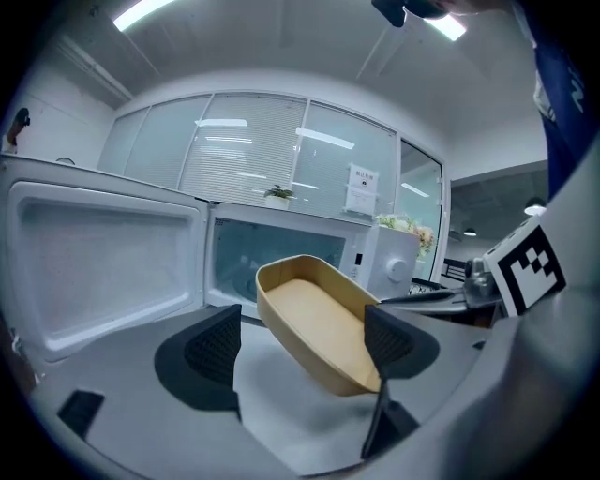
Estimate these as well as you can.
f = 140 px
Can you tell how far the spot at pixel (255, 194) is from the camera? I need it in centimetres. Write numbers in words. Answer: One hundred eighteen centimetres.
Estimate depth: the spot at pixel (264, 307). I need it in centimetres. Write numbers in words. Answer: Twelve centimetres.
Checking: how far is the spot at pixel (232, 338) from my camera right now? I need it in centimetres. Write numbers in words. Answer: Seven centimetres.
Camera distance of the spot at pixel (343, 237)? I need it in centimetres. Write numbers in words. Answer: Twenty-six centimetres.
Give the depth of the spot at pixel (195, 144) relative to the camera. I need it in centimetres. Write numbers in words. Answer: One hundred seven centimetres.
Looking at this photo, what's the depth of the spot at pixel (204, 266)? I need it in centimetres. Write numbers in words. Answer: Twenty-seven centimetres.
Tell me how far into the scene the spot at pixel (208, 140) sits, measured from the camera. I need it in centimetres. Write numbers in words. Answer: One hundred eight centimetres.
